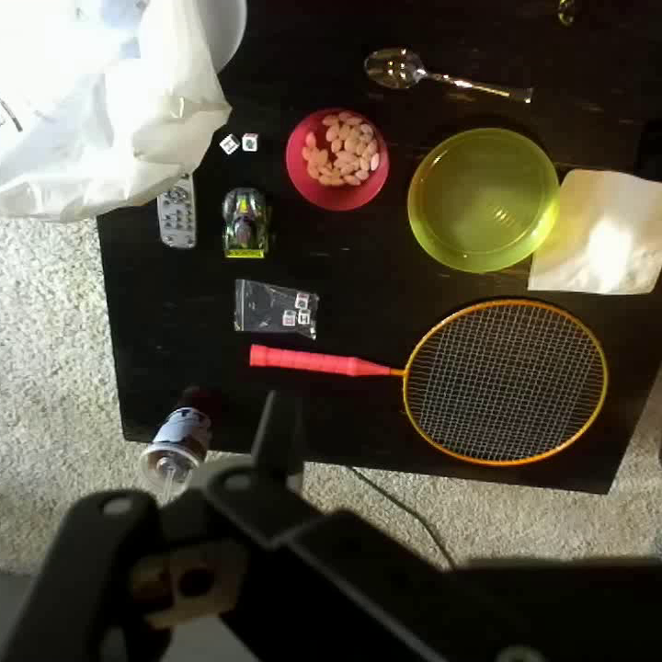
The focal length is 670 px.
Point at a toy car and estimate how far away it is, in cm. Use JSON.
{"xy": [245, 224], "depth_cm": 84.9}
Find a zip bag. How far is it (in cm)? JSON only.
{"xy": [272, 309], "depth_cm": 94.8}
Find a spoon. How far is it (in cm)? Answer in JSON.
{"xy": [447, 78], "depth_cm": 77.8}
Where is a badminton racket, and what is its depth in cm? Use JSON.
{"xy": [507, 381], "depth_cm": 100.3}
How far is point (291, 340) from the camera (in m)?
0.974
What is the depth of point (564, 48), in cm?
75.2
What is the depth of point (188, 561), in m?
0.113
